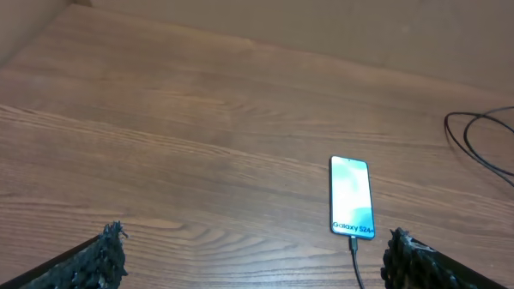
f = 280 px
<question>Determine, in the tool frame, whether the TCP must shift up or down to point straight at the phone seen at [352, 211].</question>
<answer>down</answer>
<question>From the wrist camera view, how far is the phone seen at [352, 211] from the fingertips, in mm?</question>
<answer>approximately 433 millimeters</answer>
